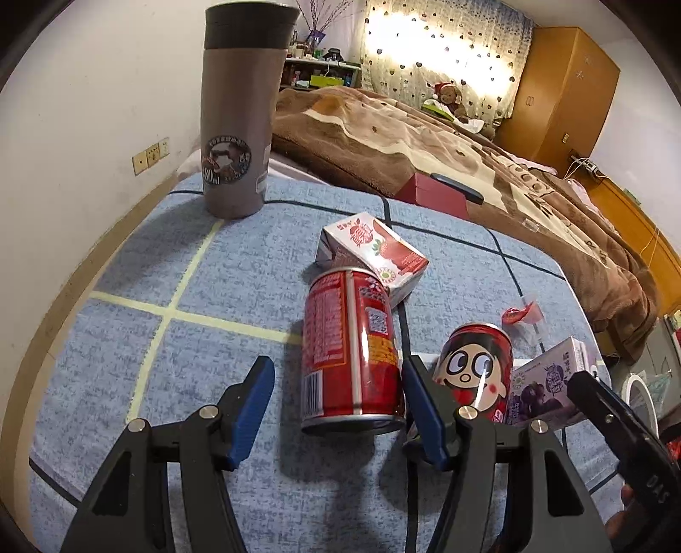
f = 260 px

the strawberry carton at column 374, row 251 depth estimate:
0.18 m
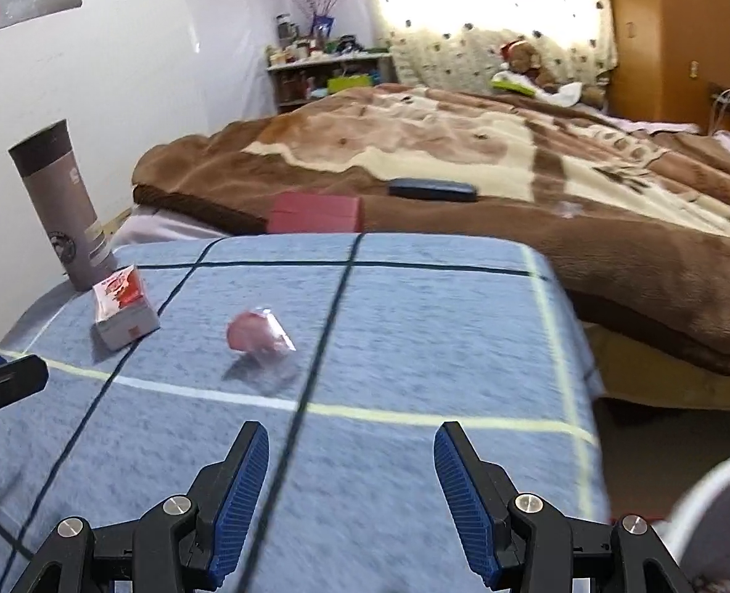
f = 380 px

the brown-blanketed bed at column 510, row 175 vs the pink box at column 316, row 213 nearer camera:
the pink box
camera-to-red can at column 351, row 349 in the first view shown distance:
0.11 m
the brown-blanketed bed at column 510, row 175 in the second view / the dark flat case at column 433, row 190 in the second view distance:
0.19 m
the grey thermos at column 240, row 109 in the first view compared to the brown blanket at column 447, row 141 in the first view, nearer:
the grey thermos
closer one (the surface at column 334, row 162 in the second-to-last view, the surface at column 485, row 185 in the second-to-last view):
the surface at column 334, row 162 in the second-to-last view
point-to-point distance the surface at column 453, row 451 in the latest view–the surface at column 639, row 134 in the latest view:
1.70 m
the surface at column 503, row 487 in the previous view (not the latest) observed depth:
0.11 m
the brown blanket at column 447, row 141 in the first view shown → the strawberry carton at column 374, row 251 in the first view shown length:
0.89 m
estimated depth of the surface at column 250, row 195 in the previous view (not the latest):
0.22 m
